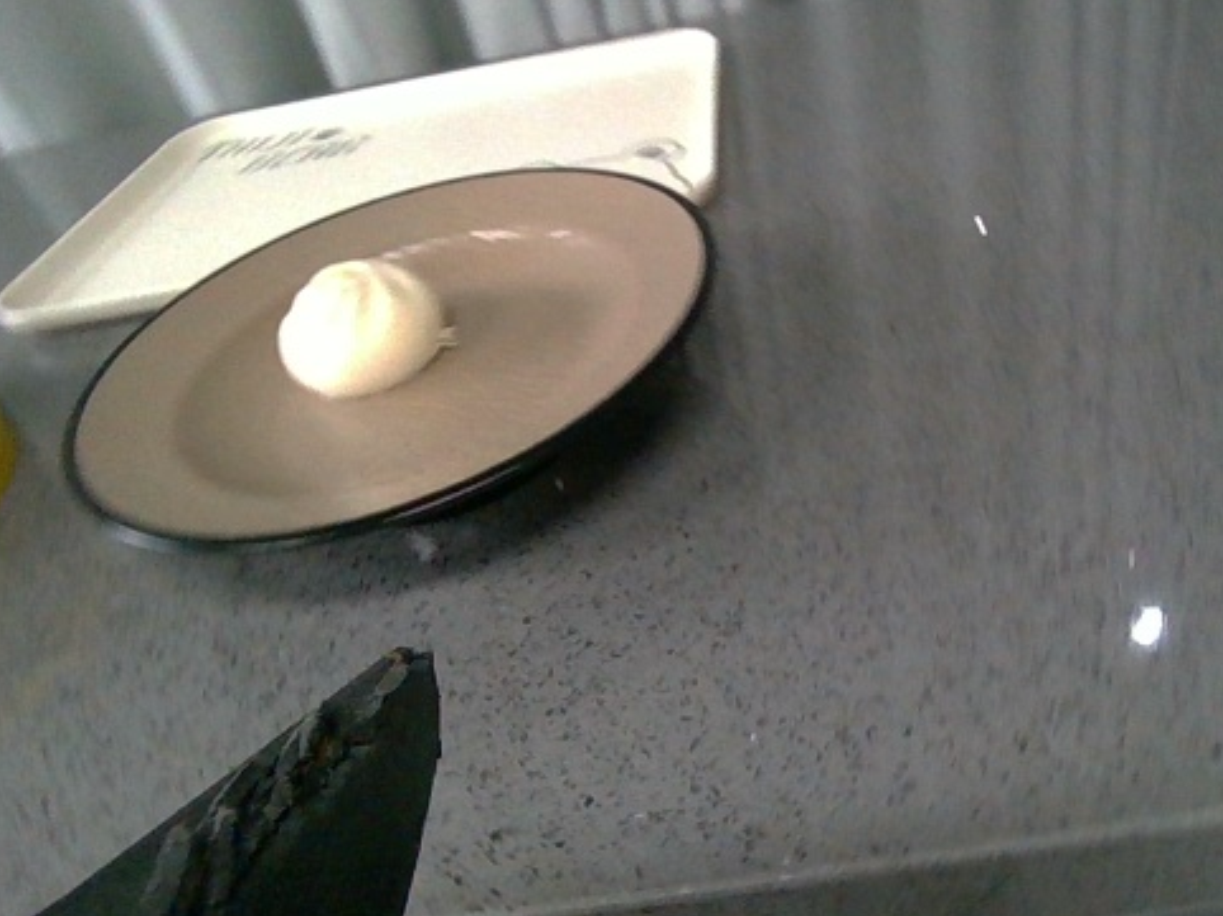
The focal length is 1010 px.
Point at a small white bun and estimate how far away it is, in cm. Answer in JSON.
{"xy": [361, 328], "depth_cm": 34.7}
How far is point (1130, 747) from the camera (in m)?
0.230
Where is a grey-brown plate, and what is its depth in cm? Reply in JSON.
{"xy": [546, 318], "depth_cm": 38.3}
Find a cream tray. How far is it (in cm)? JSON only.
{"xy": [445, 135], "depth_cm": 62.2}
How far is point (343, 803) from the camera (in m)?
0.079
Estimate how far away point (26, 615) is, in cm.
34.0
